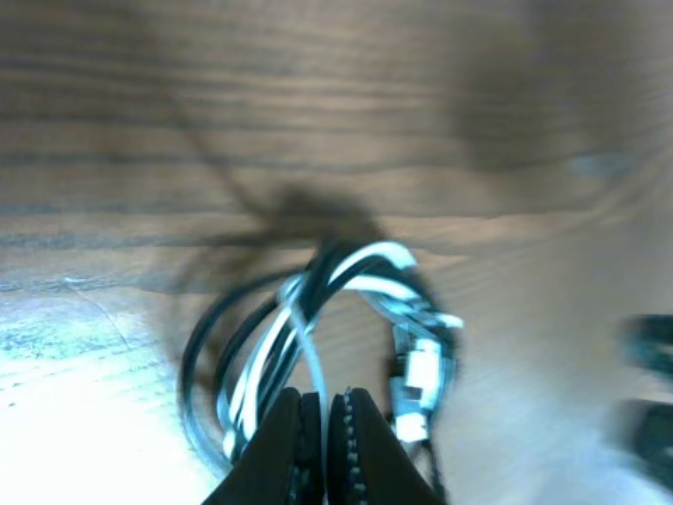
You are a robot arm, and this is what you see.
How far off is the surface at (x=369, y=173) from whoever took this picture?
Approximately 205 millimetres.
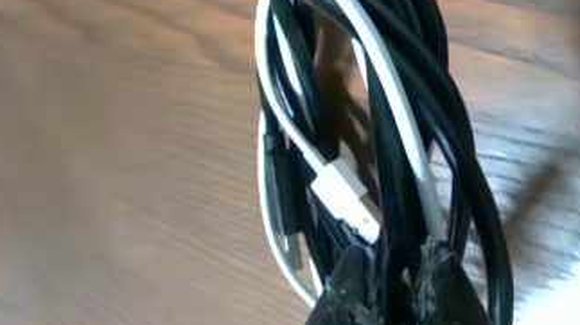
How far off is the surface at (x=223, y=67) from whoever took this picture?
Approximately 222 millimetres.
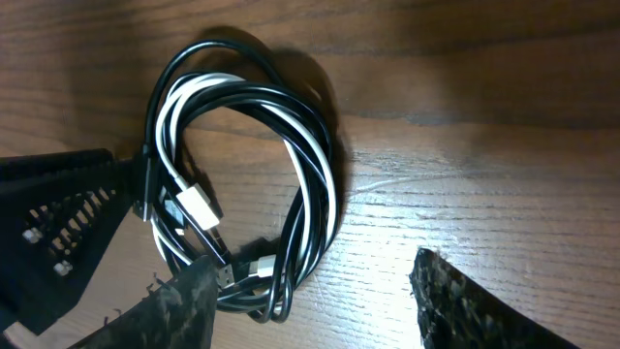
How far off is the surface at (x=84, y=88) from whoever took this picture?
Approximately 200 millimetres.
